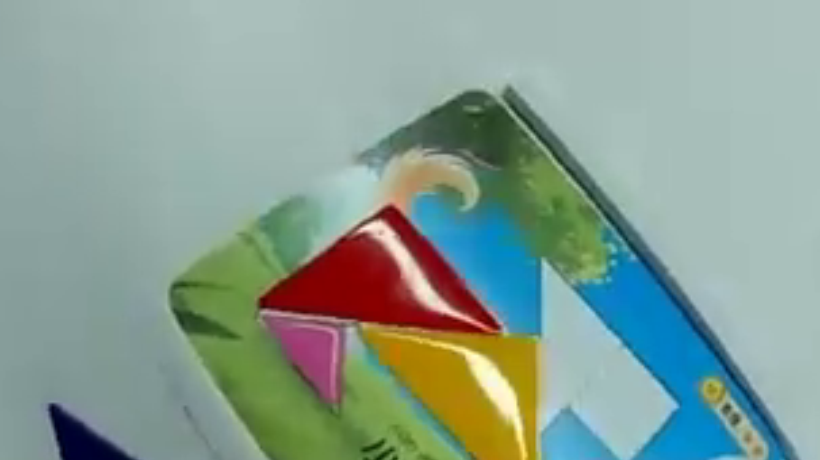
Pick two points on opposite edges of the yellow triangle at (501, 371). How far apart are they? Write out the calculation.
Real size ≈ 4.4 cm
Edges: (444, 425), (537, 339)
Size in the image = sqrt((537 - 444)^2 + (425 - 339)^2) = 127 px
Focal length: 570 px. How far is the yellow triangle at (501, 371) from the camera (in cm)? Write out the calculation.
Distance from the camera = focal length * real size / size in the image = 570 * 4.4 / 127 = 19.7 cm
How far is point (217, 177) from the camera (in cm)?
21.7
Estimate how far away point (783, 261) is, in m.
0.26
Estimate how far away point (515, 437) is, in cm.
18.8
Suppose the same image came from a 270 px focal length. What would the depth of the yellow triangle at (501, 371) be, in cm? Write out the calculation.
Distance from the camera = focal length * real size / size in the image = 270 * 4.4 / 127 = 9.4 cm
